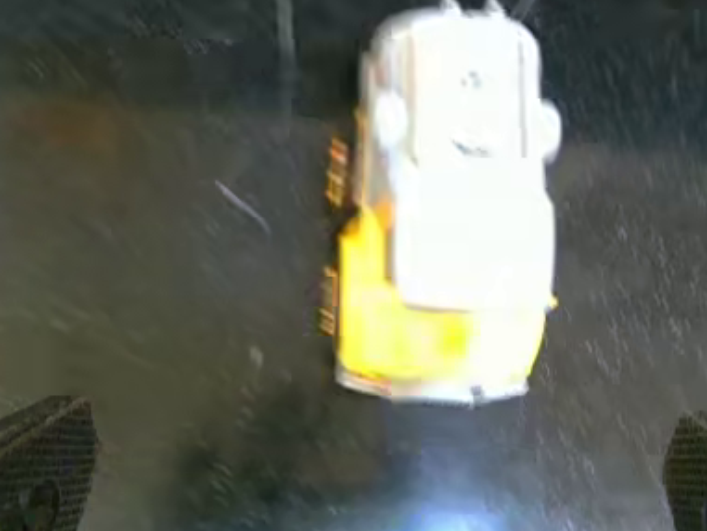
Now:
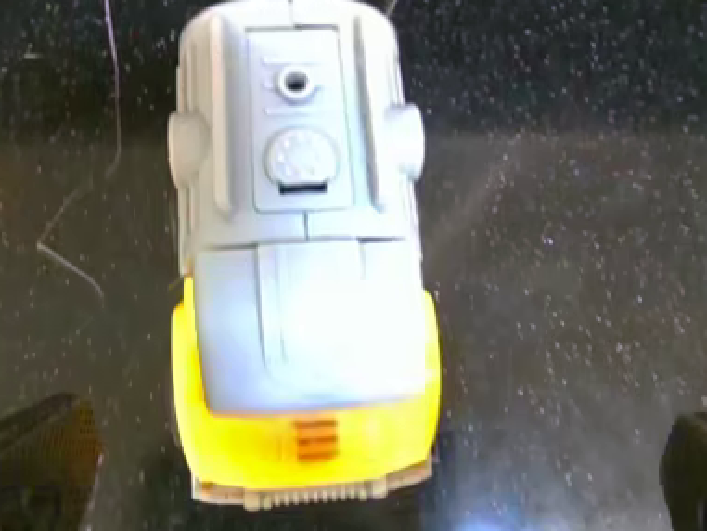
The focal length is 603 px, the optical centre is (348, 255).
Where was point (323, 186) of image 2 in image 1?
[489, 152]
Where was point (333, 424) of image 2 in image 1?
[464, 331]
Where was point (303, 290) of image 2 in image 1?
[471, 222]
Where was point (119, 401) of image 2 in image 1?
[274, 314]
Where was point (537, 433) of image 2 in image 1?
[599, 383]
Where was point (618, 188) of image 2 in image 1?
[684, 197]
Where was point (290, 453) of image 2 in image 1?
[437, 346]
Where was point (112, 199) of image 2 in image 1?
[278, 157]
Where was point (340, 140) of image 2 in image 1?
[504, 121]
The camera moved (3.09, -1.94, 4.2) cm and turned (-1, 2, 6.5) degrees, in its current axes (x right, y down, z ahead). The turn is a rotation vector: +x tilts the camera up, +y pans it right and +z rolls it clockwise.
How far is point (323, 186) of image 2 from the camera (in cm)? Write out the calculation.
Match in image 1: (489, 152)
Lens distortion: small
Corrected for the turn = (489, 152) rotated by (1, -2, -6.5) degrees = (454, 128)
Shift in x = 454 − 323 = 131 px
Pixels from centre = 454 − 348 = 106 px
Depth = (focal length × move right − pixels from centre × move ahead) ÷ shift = (603 × 3.09 − 106 × 4.2) ÷ 131 = (1863.27 − 445.2) ÷ 131 = 1418.07 ÷ 131 = 10.8 cm
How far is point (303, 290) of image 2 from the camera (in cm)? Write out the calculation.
Match in image 1: (471, 222)
Lens distortion: small
Corrected for the turn = (471, 222) rotated by (1, -2, -6.5) degrees = (444, 199)
Shift in x = 444 − 303 = 141 px
Pixels from centre = 444 − 348 = 96 px
Depth = (focal length × move right − pixels from centre × move ahead) ÷ shift = (603 × 3.09 − 96 × 4.2) ÷ 141 = (1863.27 − 403.2) ÷ 141 = 1460.07 ÷ 141 = 10.4 cm
